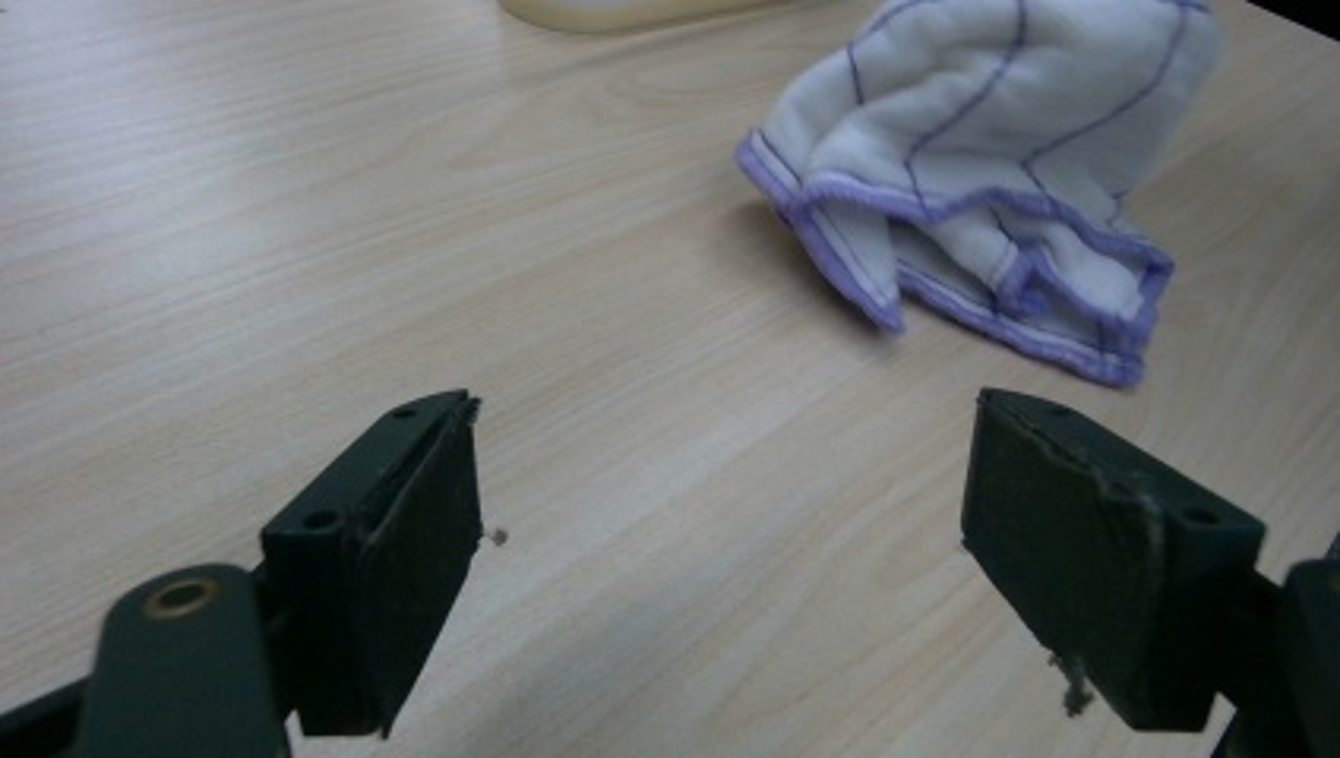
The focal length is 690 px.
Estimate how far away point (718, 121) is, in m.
0.262
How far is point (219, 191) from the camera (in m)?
0.197
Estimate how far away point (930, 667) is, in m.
0.143
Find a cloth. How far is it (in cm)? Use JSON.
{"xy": [946, 156], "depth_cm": 18.8}
